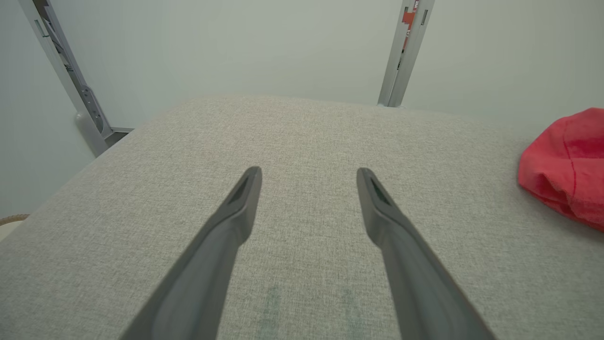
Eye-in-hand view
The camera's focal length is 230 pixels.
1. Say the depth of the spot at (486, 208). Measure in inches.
8.3in
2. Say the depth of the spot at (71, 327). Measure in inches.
5.4in
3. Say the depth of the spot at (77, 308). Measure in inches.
5.7in
